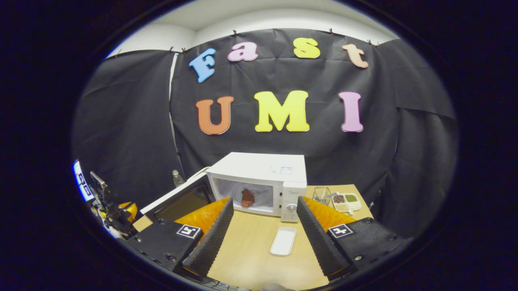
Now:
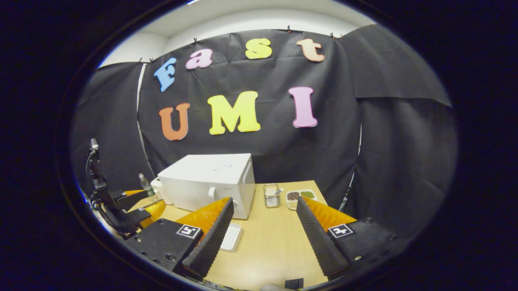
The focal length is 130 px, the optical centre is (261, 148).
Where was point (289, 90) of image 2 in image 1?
[339, 94]
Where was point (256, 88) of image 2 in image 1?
[306, 88]
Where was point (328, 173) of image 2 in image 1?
[365, 178]
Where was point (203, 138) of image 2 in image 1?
[246, 135]
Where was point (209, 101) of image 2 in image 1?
[255, 96]
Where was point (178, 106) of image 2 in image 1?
[220, 99]
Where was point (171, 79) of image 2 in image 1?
[211, 70]
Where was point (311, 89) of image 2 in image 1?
[359, 95]
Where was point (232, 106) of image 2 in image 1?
[281, 103]
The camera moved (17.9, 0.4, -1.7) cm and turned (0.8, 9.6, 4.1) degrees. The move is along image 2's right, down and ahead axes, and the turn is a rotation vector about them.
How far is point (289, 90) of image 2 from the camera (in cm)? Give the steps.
Match in image 1: (339, 94)
Lens distortion: too large to triangulate
Depth ≈ 76.4 cm
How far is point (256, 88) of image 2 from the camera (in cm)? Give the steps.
Match in image 1: (306, 88)
Lens distortion: too large to triangulate
Depth ≈ 80.6 cm
